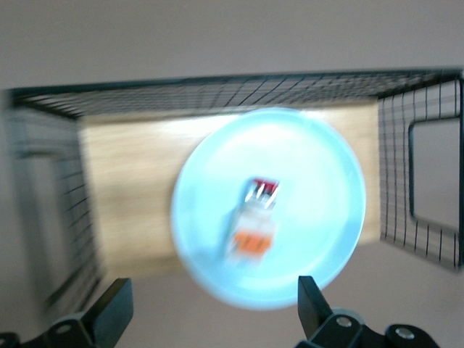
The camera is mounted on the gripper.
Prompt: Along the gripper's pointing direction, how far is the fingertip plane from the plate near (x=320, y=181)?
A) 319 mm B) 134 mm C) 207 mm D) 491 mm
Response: B)

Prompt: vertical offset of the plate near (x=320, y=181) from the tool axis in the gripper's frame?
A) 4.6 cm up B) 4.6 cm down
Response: A)

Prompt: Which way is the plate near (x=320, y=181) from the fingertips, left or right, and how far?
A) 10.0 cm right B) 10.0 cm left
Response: A)

